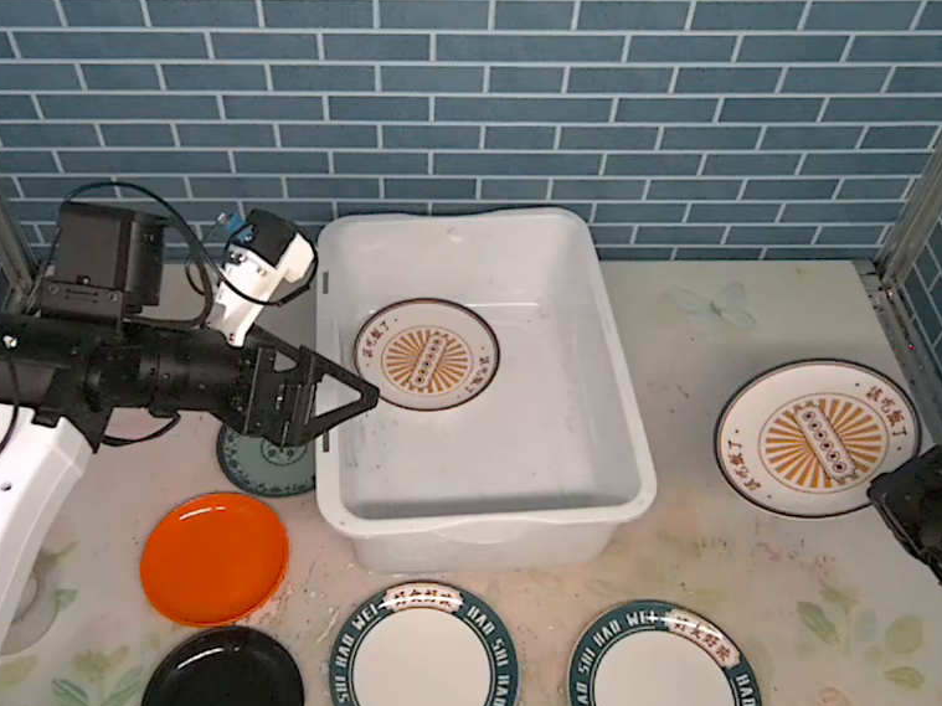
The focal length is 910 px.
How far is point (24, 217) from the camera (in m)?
1.212
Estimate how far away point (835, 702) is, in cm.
87.3
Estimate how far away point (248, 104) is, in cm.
107.3
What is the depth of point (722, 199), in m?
1.193
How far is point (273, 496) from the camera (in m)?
1.002
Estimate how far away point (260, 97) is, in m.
1.062
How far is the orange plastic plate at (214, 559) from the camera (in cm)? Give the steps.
Physical size ≈ 15.7 cm
Edge pixels: (139, 559), (288, 559)
Size in pixels = 288 - 139 = 149 px
Depth = focal length * physical size / size in pixels = 910 * 15.7 / 149 = 95.9 cm
